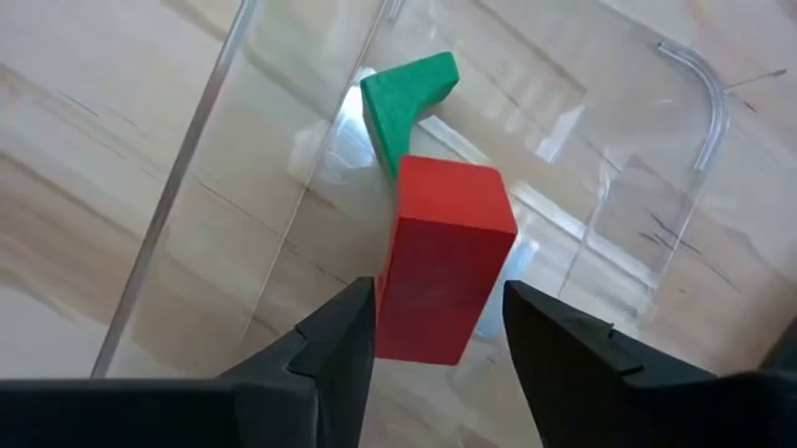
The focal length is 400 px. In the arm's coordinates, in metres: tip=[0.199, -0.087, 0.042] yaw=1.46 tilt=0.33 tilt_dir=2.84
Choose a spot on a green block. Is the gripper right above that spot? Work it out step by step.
Green block: at (405, 88)
Where the gripper would land: (447, 293)
Gap right in the image ≈ -0.011 m
Gap up in the image ≈ 0.059 m
Image right, in the arm's axes = (cos(yaw), sin(yaw)) = (cos(1.46), sin(1.46)) = (0.111, 0.994)
Image up, in the arm's axes = (-sin(yaw), cos(yaw)) = (-0.994, 0.111)
Move = gap right × image right + gap up × image up = -0.011 × (0.111, 0.994) + 0.059 × (-0.994, 0.111) = (-0.060, -0.004) m
New position = tip + move = (0.199, -0.087) + (-0.060, -0.004) = (0.139, -0.091) m
Length of the move = √((-0.060)² + (-0.004)²) = 0.060 m
Lined up (within 0.02 m)? 0.060 ≥ 0.02, so no
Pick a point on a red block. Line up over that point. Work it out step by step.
Red block: at (455, 229)
Where the gripper would land: (447, 293)
Gap right in the image ≈ 0.000 m
Gap up in the image ≈ 0.017 m
Image right, in the arm's axes = (cos(yaw), sin(yaw)) = (cos(1.46), sin(1.46)) = (0.111, 0.994)
Image up, in the arm's axes = (-sin(yaw), cos(yaw)) = (-0.994, 0.111)
Move = gap right × image right + gap up × image up = 0.000 × (0.111, 0.994) + 0.017 × (-0.994, 0.111) = (-0.017, 0.002) m
New position = tip + move = (0.199, -0.087) + (-0.017, 0.002) = (0.182, -0.085) m
Length of the move = √((-0.017)² + 0.002²) = 0.017 m
Lined up to begin with (within 0.02 m)? 0.017 < 0.02, so yes
